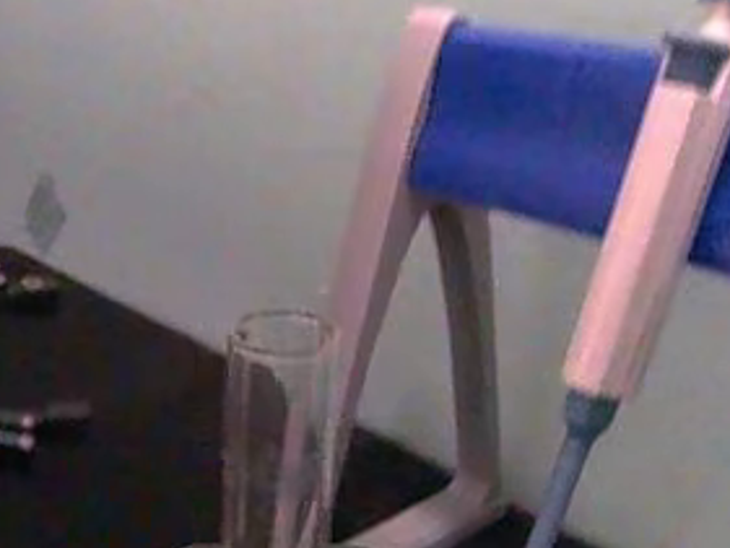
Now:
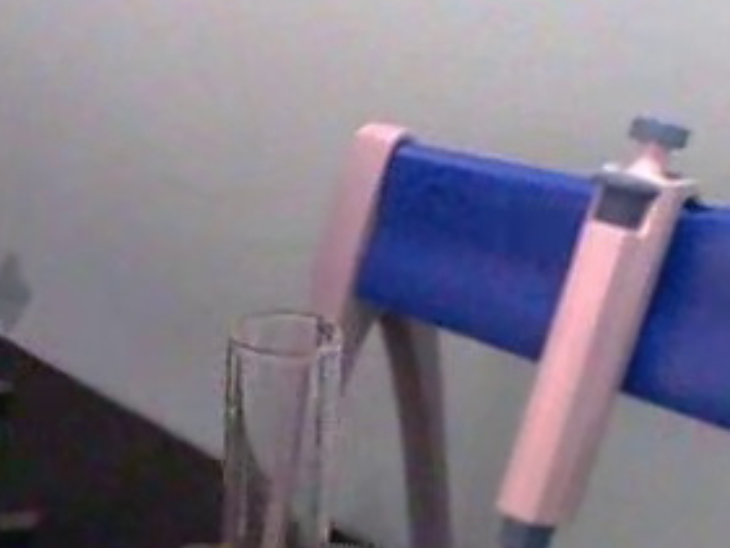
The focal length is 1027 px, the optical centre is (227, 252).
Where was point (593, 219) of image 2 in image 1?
[662, 83]
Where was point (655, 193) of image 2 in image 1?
[728, 54]
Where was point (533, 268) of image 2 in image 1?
[595, 146]
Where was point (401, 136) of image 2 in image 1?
[454, 18]
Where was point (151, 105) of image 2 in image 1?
[189, 14]
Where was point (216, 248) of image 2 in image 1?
[257, 157]
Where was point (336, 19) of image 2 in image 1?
out of view
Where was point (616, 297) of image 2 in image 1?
[687, 161]
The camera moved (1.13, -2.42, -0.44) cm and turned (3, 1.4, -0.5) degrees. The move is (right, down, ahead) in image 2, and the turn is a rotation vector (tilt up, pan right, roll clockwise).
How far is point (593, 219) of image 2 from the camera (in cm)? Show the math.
In image 1: (662, 83)
Lens distortion: small
Corrected for the turn = (662, 83) rotated by (-3, -1.4, 0.5) degrees = (631, 143)
Shift in y = 143 − 219 = -76 px
Pixels from centre = 143 − 252 = -109 px
Depth = (focal length × move down − pixels from centre × move ahead) / shift = (1027 × (-2.42) − (-109) × (-0.44)) / (-76) = (-2485.34 − 47.96) / (-76) = -2533.3 / (-76) = 33.3 cm
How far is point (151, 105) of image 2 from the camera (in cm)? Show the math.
In image 1: (189, 14)
Lens distortion: small
Corrected for the turn = (189, 14) rotated by (-3, -1.4, 0.5) degrees = (166, 69)
Shift in y = 69 − 105 = -36 px
Pixels from centre = 69 − 252 = -183 px
Depth = (focal length × move down − pixels from centre × move ahead) / shift = (1027 × (-2.42) − (-183) × (-0.44)) / (-36) = (-2485.34 − 80.52) / (-36) = -2565.86 / (-36) = 71.3 cm
